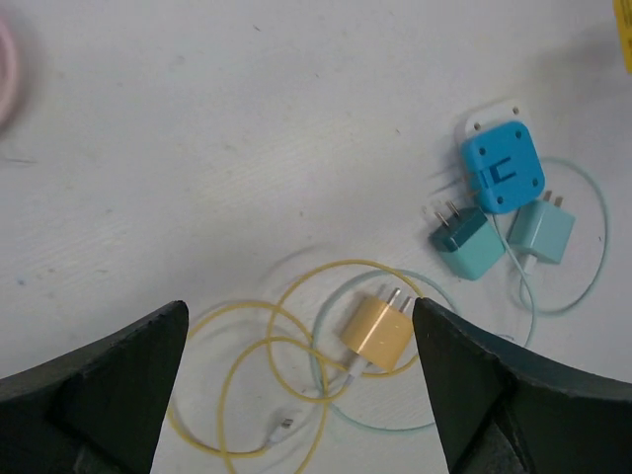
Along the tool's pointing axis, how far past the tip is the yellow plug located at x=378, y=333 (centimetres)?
Around 5.1 cm
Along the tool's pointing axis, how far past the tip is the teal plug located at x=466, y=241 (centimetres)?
Around 11.1 cm
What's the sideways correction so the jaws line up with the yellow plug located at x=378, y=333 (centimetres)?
Right: 4.8 cm
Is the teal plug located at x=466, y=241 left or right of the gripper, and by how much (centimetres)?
Right: 11.8 cm
